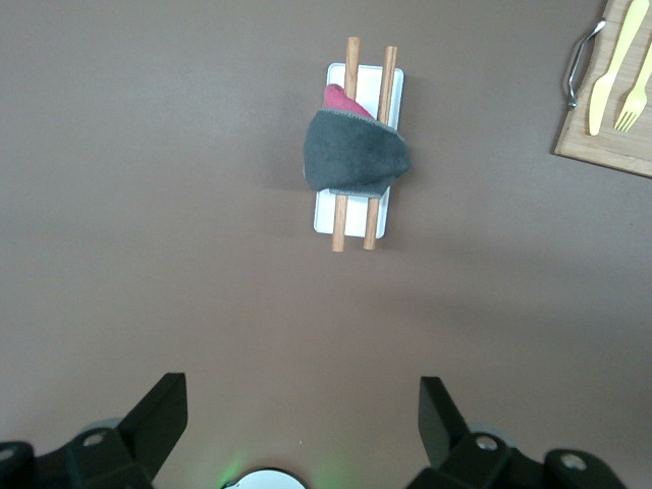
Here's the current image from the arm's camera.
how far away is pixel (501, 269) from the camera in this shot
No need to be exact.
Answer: 60 centimeters
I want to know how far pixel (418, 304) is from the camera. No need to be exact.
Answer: 62 centimeters
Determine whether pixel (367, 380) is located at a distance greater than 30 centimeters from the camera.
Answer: Yep
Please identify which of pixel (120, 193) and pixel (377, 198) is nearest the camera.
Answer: Pixel (377, 198)
